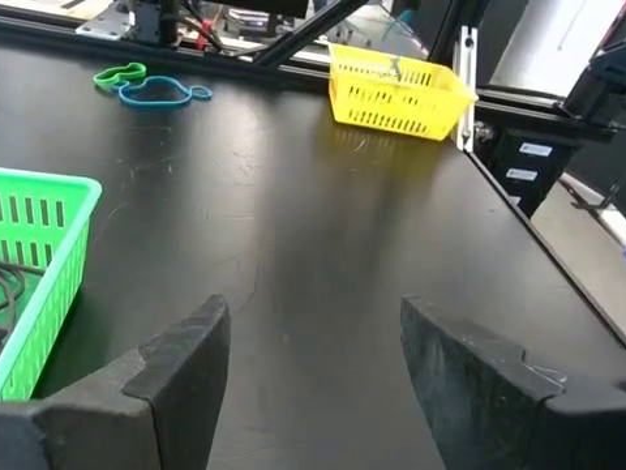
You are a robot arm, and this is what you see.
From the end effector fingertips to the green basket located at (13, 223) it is 6.8 inches.
